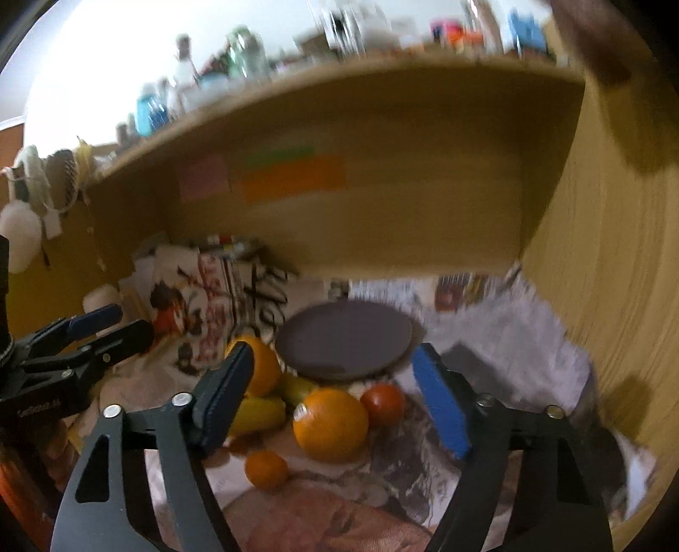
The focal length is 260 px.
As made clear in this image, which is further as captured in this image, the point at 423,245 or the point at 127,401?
the point at 423,245

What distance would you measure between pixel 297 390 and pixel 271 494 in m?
0.12

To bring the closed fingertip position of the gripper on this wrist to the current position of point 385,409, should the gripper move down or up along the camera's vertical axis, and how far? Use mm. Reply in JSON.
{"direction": "down", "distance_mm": 78}

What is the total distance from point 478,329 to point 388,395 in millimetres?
208

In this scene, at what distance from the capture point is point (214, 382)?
80 millimetres

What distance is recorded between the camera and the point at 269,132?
0.41 m

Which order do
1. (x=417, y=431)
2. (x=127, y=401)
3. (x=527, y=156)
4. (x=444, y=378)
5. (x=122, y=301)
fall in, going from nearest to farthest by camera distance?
(x=444, y=378), (x=417, y=431), (x=127, y=401), (x=527, y=156), (x=122, y=301)

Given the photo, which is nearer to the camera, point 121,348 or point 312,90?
point 121,348

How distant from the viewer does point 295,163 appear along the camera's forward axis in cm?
43.3

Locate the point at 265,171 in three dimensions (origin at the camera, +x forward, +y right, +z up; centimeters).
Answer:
(45.3, -12.5, 20.6)

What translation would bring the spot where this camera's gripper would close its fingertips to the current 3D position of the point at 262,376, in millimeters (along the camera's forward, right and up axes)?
(105, -69, -54)

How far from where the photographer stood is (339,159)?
1.357 feet

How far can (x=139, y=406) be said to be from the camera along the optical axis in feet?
0.82

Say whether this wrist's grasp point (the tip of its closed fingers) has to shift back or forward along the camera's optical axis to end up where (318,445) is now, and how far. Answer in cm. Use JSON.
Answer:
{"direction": "forward", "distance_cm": 5.3}

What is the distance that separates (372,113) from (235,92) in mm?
244

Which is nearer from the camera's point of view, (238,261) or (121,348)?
(121,348)

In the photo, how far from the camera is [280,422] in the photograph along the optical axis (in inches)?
9.41

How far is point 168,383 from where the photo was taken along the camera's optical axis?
0.999 feet

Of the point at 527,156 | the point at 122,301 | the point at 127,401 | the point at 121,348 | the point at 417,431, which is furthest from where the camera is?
the point at 122,301

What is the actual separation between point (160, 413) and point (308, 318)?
363 millimetres

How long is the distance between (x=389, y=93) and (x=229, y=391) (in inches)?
13.33

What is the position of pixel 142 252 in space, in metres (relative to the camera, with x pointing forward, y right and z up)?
(0.486, -0.437, 0.066)

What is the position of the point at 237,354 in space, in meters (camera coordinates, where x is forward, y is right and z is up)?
(0.100, -0.039, -0.030)

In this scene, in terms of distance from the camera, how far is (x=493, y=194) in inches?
14.51

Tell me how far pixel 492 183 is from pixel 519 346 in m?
0.27

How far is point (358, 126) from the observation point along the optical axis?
380 millimetres

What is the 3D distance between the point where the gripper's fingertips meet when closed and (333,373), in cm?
17.9
